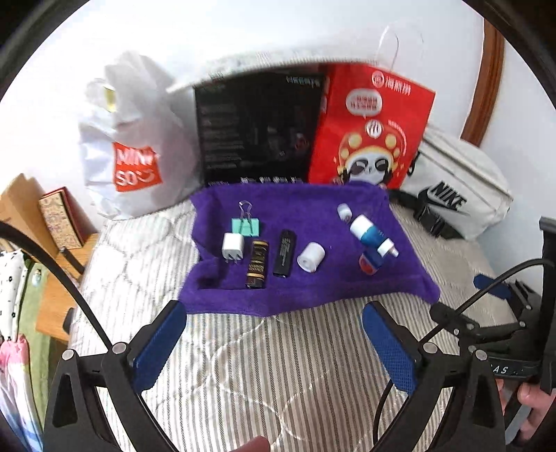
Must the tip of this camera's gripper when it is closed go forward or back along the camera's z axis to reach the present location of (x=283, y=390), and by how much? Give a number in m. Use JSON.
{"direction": "forward", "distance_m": 0.070}

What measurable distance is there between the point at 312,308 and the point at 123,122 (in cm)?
34.3

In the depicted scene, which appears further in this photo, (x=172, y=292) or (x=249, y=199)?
(x=249, y=199)

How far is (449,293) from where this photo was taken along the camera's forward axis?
285mm

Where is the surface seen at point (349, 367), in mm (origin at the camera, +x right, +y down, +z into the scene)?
(92, 156, 219)

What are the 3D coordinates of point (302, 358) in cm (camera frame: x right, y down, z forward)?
(3.3, 14.0, 22.7)

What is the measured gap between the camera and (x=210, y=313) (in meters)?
0.256

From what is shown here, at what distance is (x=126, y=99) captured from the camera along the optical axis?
168mm

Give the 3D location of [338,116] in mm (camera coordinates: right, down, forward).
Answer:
(108, -210, 304)

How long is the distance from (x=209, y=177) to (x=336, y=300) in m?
0.311

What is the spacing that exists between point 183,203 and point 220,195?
0.282 feet

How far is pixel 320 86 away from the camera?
0.891 feet

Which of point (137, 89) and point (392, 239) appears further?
point (392, 239)

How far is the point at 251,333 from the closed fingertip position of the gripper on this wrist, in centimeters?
14.1

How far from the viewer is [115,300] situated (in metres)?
0.248

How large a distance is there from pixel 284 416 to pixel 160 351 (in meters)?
0.190

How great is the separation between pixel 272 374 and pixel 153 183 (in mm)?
323

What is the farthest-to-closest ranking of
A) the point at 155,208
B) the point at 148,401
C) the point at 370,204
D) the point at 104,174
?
the point at 370,204 > the point at 155,208 > the point at 104,174 > the point at 148,401

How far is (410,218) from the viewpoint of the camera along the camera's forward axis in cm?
40.6

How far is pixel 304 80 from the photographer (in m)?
0.263

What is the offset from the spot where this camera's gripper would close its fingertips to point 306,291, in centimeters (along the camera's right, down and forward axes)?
(3.8, 2.5, 11.7)

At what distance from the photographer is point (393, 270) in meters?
0.307

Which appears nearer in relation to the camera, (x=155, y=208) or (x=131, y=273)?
(x=131, y=273)

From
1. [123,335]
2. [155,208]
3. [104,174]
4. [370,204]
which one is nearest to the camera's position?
[123,335]

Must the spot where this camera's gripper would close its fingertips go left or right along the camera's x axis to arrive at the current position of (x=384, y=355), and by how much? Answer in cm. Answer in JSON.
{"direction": "right", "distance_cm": 5.2}

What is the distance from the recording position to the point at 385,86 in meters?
0.256

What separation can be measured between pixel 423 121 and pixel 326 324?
422 millimetres
